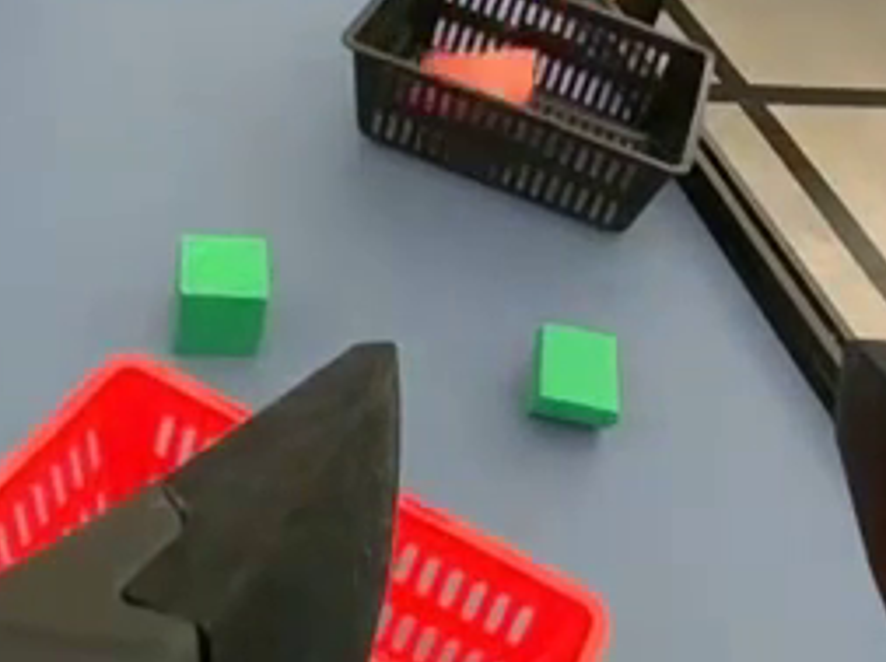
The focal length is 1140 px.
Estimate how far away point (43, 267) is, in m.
0.399
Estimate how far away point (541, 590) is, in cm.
29.2
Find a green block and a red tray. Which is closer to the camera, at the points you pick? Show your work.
Green block: pixel (218, 257), depth ≈ 38.8 cm
Red tray: pixel (492, 625), depth ≈ 30.4 cm
Depths: 30.4 < 38.8
Closer to the camera: red tray
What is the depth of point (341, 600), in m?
0.081
